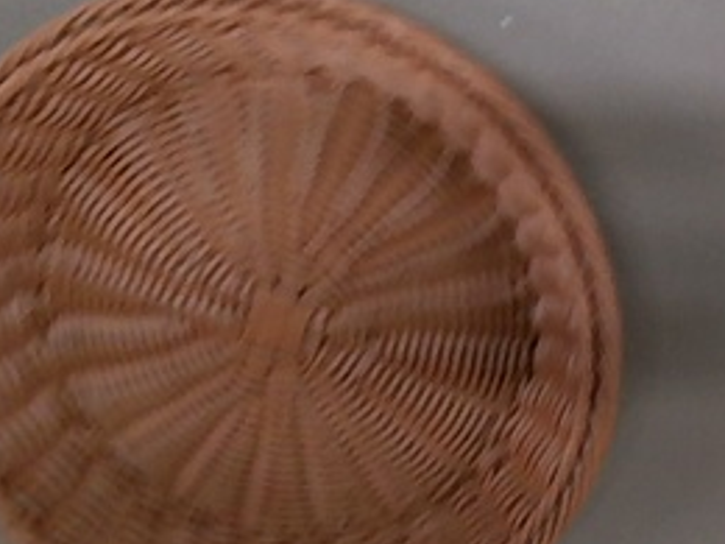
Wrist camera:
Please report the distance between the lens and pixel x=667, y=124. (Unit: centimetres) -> Estimated at 45cm.
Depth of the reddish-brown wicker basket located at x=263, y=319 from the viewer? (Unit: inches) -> Approximately 20in.
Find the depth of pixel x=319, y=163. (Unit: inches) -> It's roughly 18in from the lens.
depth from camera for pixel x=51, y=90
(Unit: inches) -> Around 18in.
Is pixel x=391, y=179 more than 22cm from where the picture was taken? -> yes
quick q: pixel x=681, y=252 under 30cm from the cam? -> no
